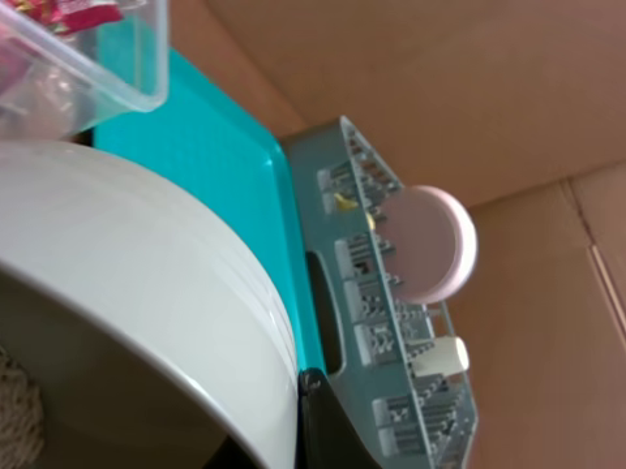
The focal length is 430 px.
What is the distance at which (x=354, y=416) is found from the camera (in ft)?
1.594

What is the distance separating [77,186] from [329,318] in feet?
1.514

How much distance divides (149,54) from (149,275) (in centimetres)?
18.9

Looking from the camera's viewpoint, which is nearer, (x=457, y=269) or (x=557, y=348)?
(x=457, y=269)

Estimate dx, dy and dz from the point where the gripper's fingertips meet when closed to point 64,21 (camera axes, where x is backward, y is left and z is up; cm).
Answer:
(-10.3, 11.5, 13.7)

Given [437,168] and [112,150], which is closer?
[112,150]

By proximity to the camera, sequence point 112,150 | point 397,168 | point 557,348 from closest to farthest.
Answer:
point 112,150 < point 397,168 < point 557,348

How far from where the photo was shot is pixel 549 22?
643 mm

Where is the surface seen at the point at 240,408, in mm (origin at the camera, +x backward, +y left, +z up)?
(-61, 11, -25)

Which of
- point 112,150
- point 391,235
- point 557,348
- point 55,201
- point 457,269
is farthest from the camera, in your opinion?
point 557,348

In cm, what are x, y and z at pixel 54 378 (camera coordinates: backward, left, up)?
(-12.0, 7.6, -4.2)

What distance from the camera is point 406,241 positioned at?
2.163ft

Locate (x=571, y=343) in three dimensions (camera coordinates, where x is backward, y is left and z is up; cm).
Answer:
(-104.8, -62.8, -26.5)

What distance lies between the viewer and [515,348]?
1098mm

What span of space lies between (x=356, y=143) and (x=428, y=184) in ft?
1.522

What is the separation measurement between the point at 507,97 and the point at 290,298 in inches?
23.02

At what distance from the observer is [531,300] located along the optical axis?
43.92 inches

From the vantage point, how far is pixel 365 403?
48.4cm

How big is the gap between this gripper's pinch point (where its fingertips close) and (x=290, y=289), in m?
0.402

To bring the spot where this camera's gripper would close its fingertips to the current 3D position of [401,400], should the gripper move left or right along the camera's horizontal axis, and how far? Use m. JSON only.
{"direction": "right", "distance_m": 0.103}

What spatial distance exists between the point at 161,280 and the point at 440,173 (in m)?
1.003

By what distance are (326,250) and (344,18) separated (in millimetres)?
320

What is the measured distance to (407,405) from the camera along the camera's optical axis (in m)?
0.470

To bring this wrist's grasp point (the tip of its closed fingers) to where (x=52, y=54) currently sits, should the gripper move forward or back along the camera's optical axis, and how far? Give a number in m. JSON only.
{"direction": "forward", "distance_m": 0.059}

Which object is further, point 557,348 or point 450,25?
point 557,348

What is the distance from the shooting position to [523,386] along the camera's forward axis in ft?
3.496

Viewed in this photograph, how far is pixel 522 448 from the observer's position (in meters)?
1.028
